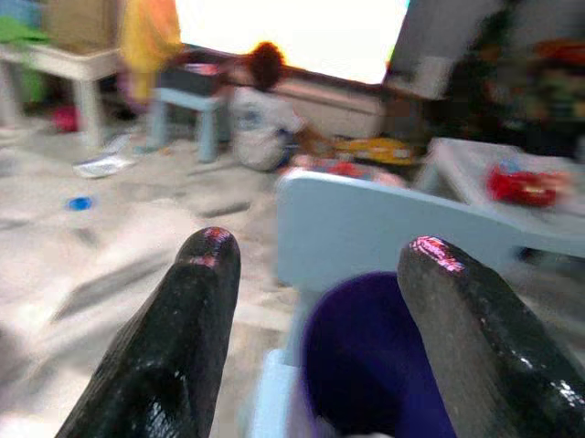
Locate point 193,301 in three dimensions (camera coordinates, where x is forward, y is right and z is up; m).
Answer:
(0.066, -0.018, -0.015)

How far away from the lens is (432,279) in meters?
0.084

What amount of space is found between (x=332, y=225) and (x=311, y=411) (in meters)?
0.288

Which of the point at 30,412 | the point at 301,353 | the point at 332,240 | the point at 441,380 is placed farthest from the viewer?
the point at 30,412

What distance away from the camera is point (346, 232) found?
543 millimetres

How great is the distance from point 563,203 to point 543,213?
111 millimetres

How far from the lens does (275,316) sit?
1069 millimetres

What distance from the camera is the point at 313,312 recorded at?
37.4 centimetres

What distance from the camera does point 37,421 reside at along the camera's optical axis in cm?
78.0

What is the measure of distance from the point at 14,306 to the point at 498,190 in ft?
4.148

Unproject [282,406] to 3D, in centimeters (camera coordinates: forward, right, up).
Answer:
(57.8, -2.1, -29.2)

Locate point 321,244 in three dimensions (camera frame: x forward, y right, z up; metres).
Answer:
(0.555, 0.037, -0.037)

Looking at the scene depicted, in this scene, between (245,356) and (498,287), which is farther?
(245,356)

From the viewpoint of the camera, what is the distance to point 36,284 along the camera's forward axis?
39.51 inches

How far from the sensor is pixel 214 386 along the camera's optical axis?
7.3cm

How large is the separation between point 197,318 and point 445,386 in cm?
5.2

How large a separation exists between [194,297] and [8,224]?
1388mm

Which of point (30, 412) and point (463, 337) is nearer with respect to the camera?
point (463, 337)

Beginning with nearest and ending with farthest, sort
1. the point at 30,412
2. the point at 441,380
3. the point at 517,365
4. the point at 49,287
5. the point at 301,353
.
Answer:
the point at 517,365
the point at 441,380
the point at 301,353
the point at 30,412
the point at 49,287

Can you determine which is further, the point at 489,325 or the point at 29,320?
the point at 29,320

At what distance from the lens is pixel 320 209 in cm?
53.1

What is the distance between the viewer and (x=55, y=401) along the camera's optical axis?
0.809 meters

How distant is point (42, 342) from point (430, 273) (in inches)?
42.06
